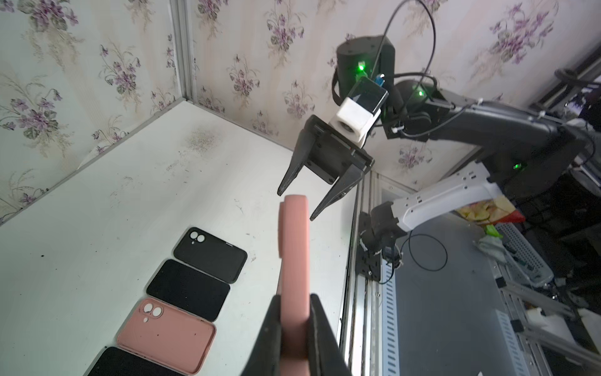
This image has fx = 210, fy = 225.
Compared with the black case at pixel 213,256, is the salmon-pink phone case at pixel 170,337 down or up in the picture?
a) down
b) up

a

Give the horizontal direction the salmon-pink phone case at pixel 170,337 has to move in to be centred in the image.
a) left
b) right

b

